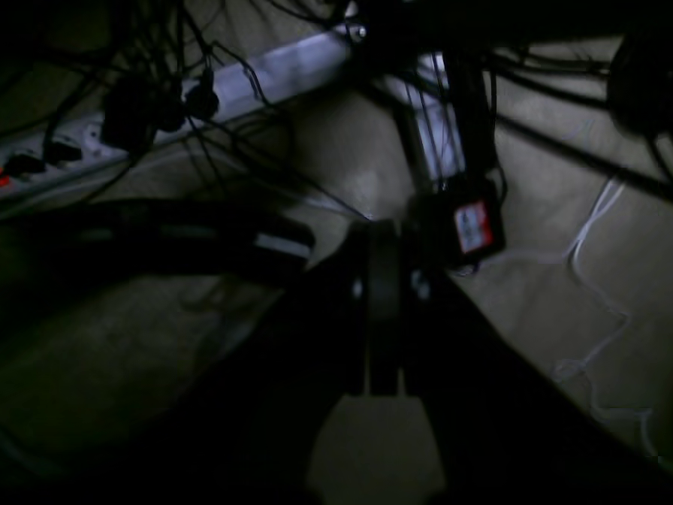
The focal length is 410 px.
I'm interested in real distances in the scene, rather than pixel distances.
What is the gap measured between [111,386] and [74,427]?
10.8 centimetres

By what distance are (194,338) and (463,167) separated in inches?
19.33

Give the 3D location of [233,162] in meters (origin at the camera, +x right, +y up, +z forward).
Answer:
(-0.140, 0.125, 0.586)

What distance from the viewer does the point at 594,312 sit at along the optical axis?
2.774ft

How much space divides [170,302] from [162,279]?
0.04 metres

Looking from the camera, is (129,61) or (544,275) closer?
(129,61)

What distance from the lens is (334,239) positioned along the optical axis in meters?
0.66

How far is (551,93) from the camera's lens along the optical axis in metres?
0.63

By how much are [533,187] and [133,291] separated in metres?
0.68

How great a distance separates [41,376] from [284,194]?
46.8 centimetres

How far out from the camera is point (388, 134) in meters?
0.59

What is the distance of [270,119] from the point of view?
0.57m

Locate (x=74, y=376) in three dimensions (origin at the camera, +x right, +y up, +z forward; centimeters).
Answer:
(-40.4, -19.2, 67.7)

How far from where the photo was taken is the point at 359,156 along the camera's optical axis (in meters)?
0.60

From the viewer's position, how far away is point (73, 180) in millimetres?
551

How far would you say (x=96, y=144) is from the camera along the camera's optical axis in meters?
0.52

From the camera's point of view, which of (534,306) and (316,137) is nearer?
(316,137)

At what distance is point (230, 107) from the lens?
54.7cm

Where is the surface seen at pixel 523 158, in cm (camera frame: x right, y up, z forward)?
(32.6, 16.4, 67.8)

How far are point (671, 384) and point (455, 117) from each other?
0.99 metres
